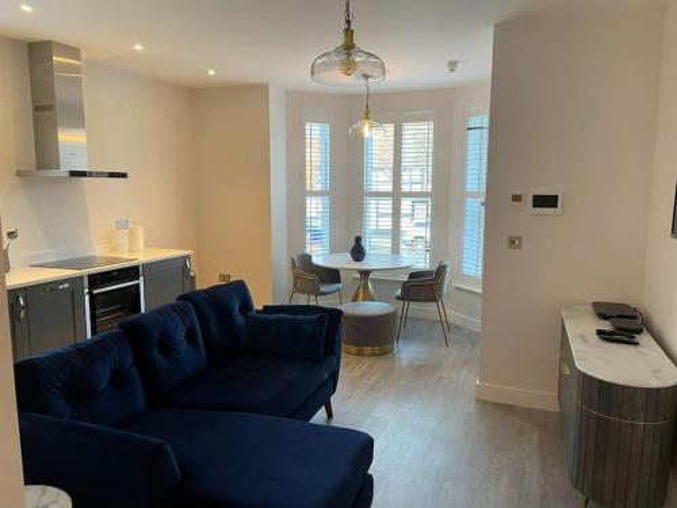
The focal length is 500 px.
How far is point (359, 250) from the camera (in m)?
5.42
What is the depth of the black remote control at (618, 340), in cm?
279.4
